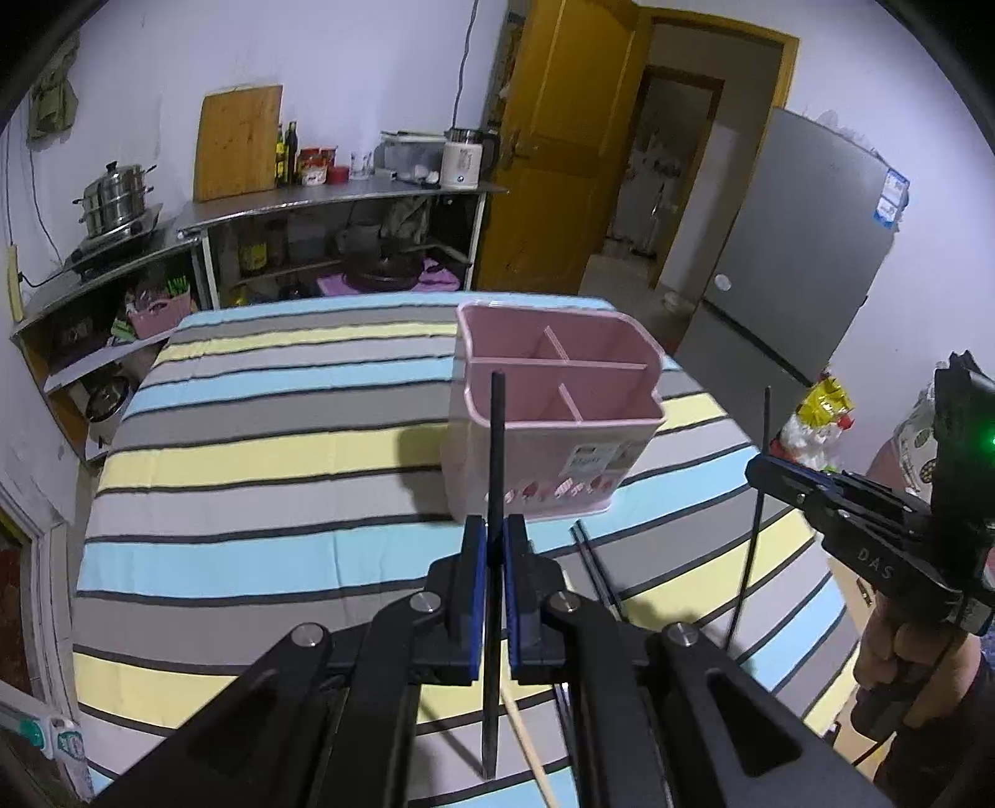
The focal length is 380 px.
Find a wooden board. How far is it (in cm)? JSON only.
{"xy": [240, 144], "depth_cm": 84.8}
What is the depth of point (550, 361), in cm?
25.5
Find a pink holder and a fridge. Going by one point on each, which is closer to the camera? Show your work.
Pink holder: pixel (582, 464), depth ≈ 26.8 cm
Fridge: pixel (800, 253), depth ≈ 75.9 cm
Depths: 26.8 < 75.9
Answer: pink holder
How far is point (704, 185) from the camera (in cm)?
213.8
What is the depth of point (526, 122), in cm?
119.8
